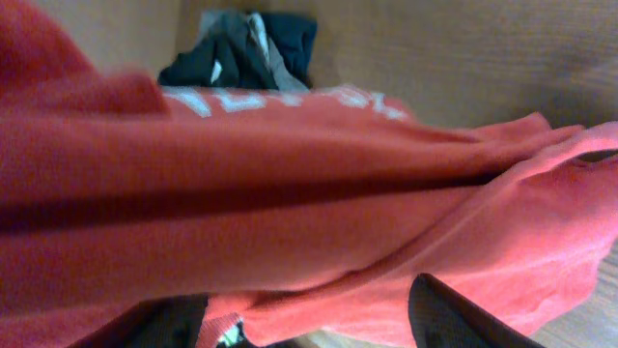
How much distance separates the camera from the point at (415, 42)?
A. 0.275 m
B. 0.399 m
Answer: B
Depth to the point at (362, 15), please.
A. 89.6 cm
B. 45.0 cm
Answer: B
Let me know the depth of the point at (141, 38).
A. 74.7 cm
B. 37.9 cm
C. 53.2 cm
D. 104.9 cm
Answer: A
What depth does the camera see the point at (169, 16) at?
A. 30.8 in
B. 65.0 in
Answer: A
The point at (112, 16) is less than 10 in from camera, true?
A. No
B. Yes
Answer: A
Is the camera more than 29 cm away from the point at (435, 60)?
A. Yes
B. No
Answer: A
